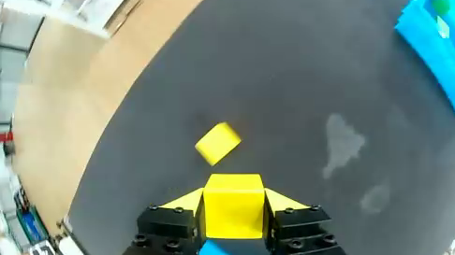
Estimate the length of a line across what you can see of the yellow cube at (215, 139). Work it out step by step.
Real size ≈ 3.1 cm
Edges: (208, 132), (227, 153)
Size in pixels = √((227 - 208)² + (153 - 132)²) = 28 px
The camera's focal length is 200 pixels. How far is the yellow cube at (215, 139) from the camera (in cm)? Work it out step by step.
Distance = focal length · real size / size in pixels = 200 · 3.1 / 28 = 22.1 cm
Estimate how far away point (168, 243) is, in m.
0.068
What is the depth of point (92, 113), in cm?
114.9
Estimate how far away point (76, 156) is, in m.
1.195
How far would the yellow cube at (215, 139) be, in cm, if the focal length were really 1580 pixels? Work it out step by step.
Distance = focal length · real size / size in pixels = 1580 · 3.1 / 28 = 174.9 cm
